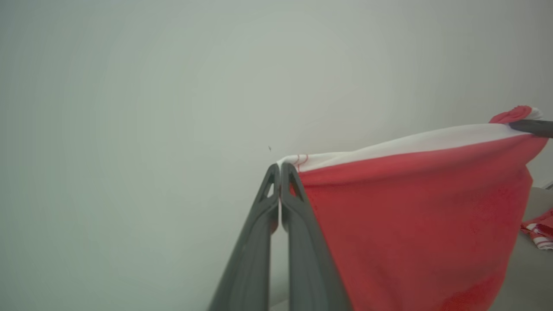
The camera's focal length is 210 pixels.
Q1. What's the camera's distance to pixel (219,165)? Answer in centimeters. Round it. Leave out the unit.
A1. 42

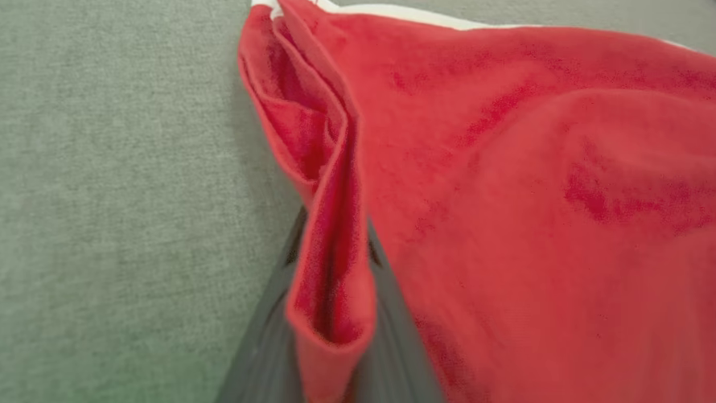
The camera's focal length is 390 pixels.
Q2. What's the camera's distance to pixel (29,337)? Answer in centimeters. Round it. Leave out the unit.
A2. 8

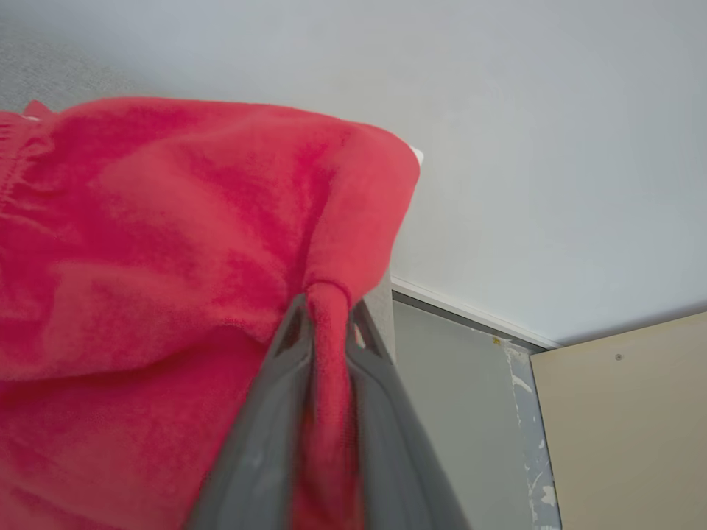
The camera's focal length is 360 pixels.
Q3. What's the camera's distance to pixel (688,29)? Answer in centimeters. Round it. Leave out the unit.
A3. 32

